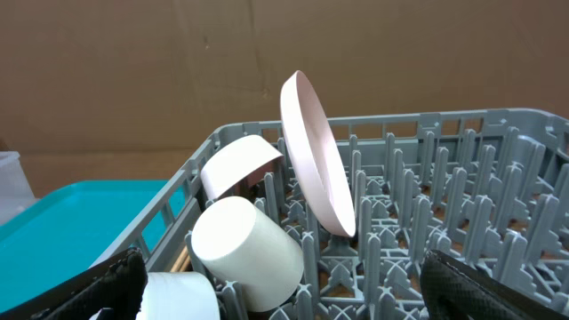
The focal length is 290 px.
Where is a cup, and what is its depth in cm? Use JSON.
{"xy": [250, 244], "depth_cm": 21.2}
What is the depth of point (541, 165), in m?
0.396
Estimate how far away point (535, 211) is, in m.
0.260
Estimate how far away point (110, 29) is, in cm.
59.7
